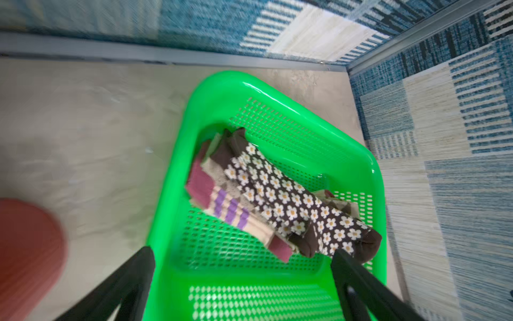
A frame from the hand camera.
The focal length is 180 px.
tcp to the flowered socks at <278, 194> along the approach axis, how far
14.1 cm

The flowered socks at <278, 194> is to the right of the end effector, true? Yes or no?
yes

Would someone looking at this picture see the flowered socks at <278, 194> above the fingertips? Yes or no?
yes

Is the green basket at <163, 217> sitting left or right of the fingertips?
left

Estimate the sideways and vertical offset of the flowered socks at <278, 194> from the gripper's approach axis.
right by 4.1 cm and down by 7.2 cm

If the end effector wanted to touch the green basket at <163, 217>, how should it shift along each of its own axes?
left by 7.9 cm, down by 3.4 cm and forward by 6.2 cm

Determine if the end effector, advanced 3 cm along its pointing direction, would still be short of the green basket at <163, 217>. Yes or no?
yes

